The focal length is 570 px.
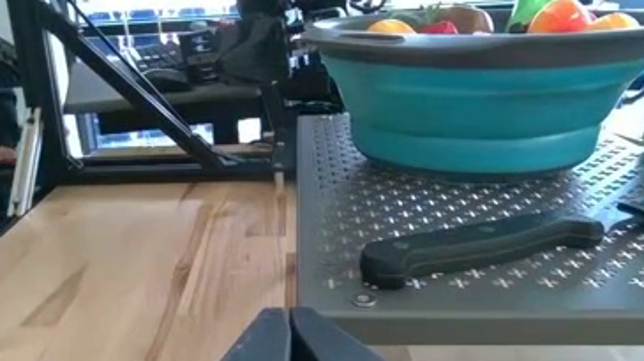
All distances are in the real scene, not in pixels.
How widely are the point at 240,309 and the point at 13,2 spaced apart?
19.17 inches

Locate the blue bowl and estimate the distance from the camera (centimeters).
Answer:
(494,95), 28.0 centimeters

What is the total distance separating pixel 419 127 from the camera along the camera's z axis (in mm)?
303

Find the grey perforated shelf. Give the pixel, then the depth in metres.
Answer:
(512,298), 0.208 metres

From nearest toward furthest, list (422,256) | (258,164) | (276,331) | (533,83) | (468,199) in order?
(276,331)
(422,256)
(533,83)
(468,199)
(258,164)

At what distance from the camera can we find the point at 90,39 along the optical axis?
2.359 feet

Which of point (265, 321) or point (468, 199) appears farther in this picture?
point (468, 199)

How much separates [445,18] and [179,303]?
0.29 meters

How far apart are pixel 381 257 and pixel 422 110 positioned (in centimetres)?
10.7

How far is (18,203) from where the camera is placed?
0.65m

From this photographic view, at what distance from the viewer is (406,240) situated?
222 millimetres

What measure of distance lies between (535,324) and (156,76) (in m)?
0.92

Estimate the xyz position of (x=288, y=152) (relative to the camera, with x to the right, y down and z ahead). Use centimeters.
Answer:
(-4.7, -3.7, 77.7)

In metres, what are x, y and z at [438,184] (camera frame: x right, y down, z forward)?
(0.062, 0.003, 0.327)

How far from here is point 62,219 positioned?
62.8 cm

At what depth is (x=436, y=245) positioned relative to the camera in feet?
0.72

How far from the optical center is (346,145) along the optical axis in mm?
403

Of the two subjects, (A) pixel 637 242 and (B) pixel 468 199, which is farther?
(B) pixel 468 199

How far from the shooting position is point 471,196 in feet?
1.01
